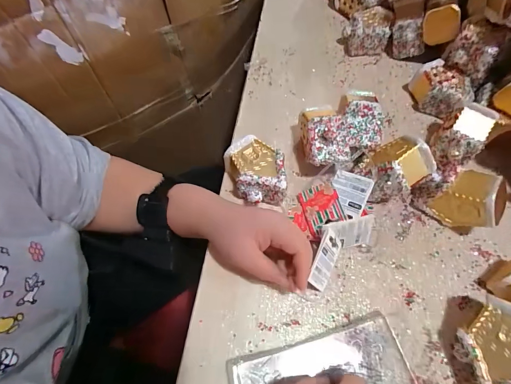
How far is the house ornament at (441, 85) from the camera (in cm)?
44.4
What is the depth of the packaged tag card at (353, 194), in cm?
35.1
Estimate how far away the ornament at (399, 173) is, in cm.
35.7
